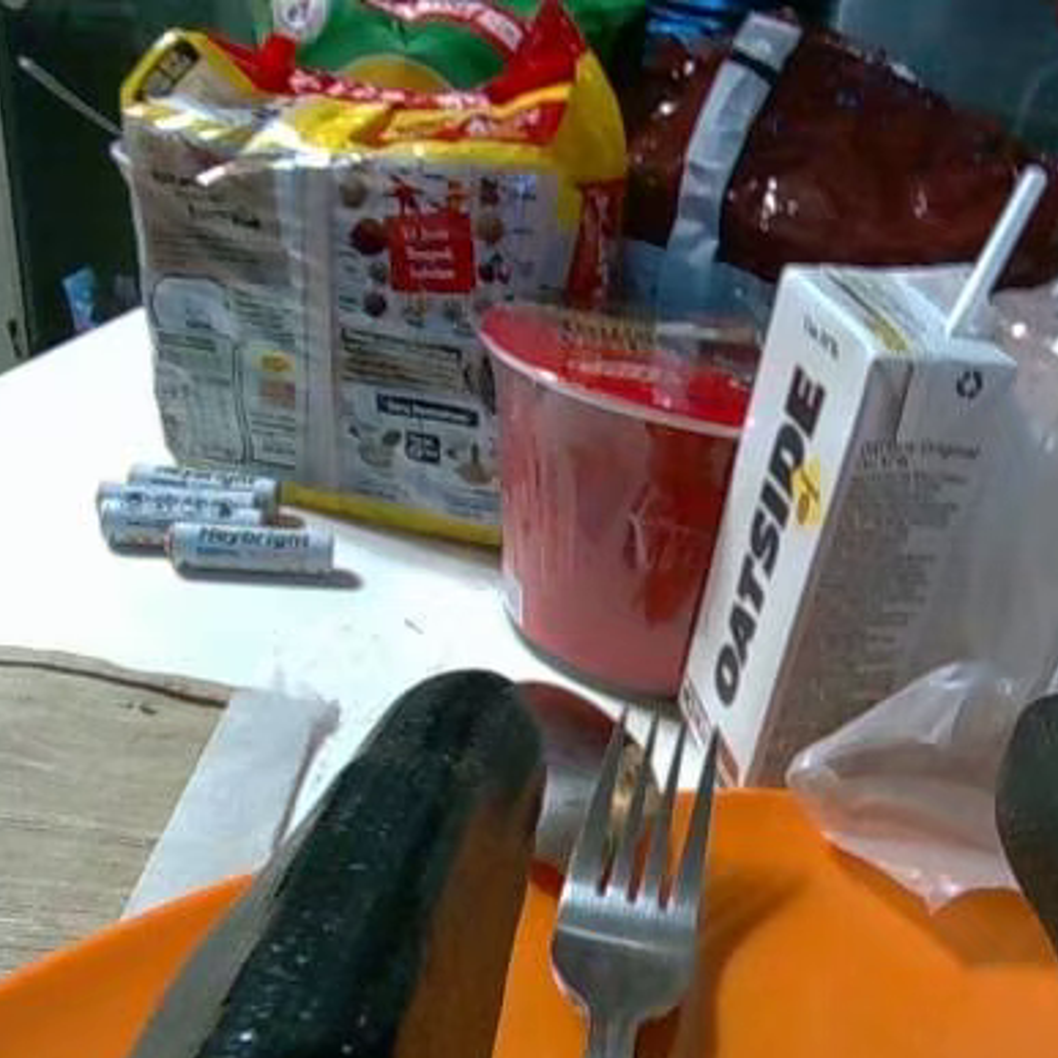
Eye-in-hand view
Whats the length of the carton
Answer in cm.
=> around 9.6 centimeters
